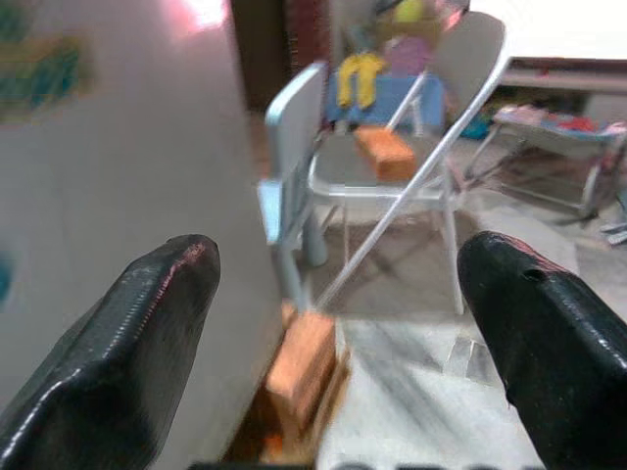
Range to point column 479, row 37 in centimeters?
around 86 cm

Estimate how far from the lens point column 378, row 328 is. Measure in centimeters.
around 111 cm

Please tell me the depth of point column 360, row 411 as seen from the camera. Measure in centimeters.
around 92 cm

